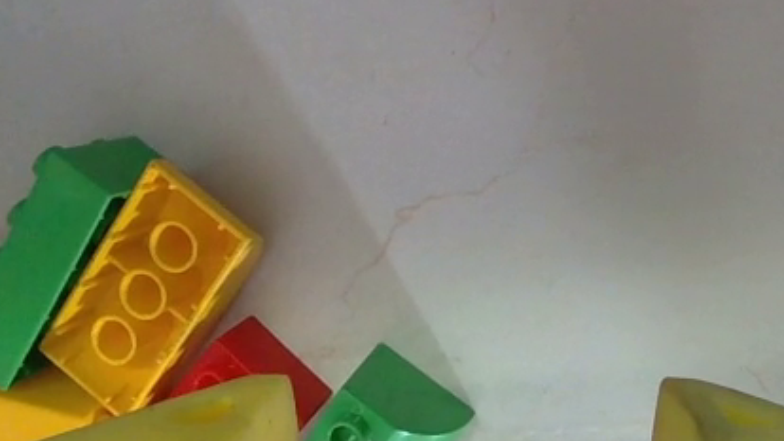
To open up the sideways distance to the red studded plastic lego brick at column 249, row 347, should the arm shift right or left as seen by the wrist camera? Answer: Right
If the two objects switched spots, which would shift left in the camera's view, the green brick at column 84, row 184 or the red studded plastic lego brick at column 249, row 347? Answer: The red studded plastic lego brick
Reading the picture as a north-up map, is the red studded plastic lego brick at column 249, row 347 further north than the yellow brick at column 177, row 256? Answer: No
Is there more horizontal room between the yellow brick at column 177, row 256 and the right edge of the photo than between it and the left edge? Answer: Yes
